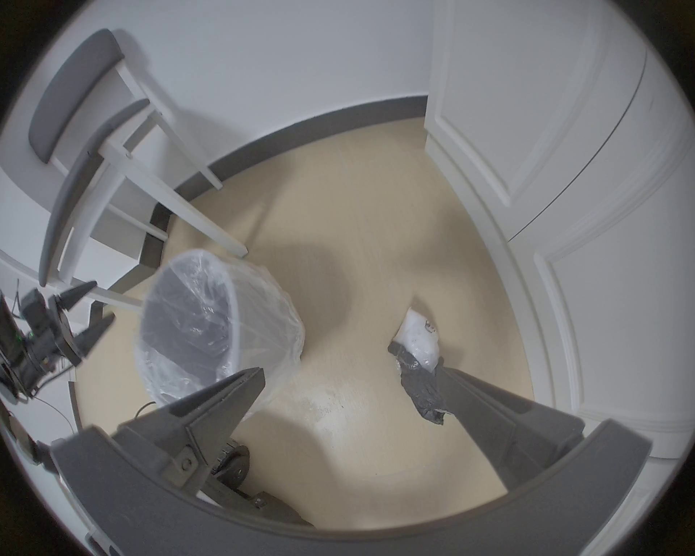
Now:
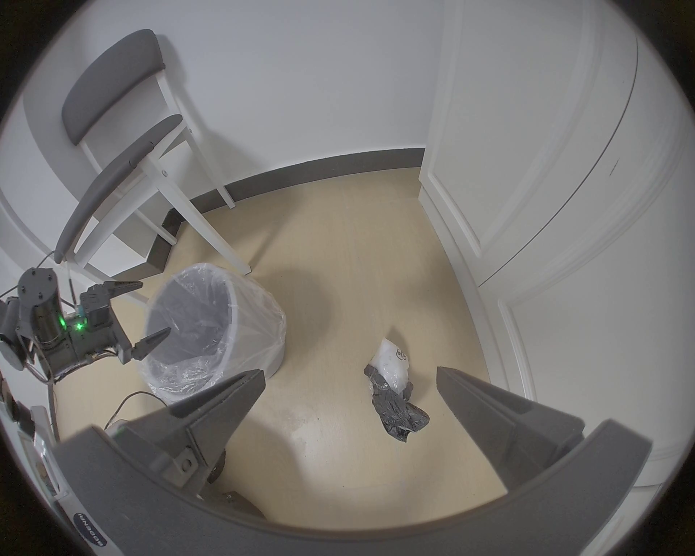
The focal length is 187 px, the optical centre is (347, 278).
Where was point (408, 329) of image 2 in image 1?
[432, 296]
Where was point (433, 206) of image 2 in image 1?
[444, 155]
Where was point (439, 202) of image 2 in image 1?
[453, 149]
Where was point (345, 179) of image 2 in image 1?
[340, 138]
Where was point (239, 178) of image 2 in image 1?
[222, 154]
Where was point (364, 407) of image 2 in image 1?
[392, 389]
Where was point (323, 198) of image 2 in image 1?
[318, 161]
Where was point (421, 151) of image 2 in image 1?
[424, 99]
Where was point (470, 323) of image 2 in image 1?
[499, 284]
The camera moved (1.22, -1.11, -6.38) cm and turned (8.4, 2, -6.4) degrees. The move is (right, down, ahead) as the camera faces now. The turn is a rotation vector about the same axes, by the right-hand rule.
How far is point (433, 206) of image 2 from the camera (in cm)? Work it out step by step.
Same point in image 1: (444, 155)
Lens distortion: too large to triangulate
Estimated depth: about 53.0 cm
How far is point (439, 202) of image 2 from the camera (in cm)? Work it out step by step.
Same point in image 1: (453, 149)
Lens distortion: too large to triangulate
Estimated depth: about 46.6 cm
